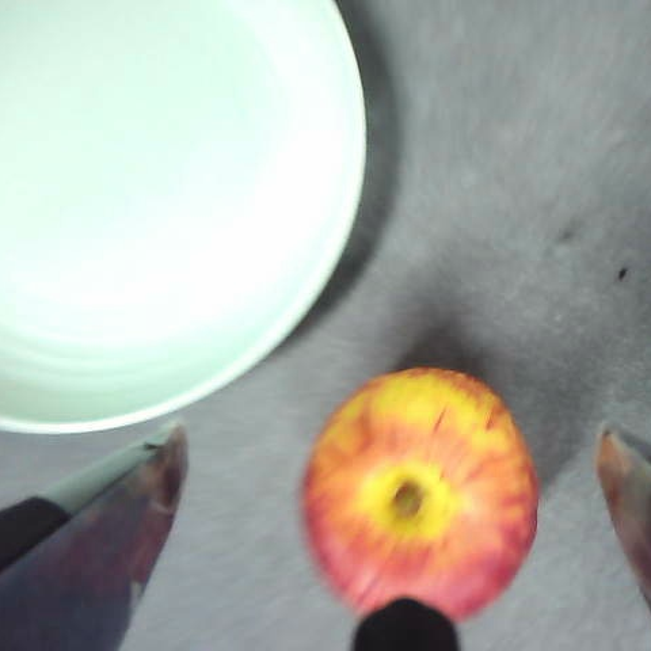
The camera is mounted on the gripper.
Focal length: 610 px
| the plate near (160, 155) lateral side | Left. |
| TCP to the plate near (160, 155) along tool axis | 11.8 centimetres. |
